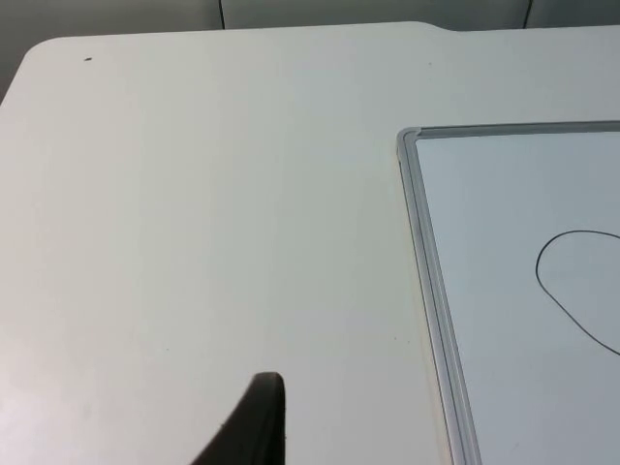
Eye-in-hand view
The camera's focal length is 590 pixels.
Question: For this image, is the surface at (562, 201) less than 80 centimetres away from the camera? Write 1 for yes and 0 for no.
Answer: 1

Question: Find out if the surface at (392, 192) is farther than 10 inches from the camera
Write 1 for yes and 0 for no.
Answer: 1

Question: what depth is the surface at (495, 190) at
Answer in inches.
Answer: 21.3

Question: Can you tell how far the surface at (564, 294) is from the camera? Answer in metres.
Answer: 0.462

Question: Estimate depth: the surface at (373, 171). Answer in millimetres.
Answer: 569

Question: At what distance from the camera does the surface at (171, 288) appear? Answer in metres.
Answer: 0.482

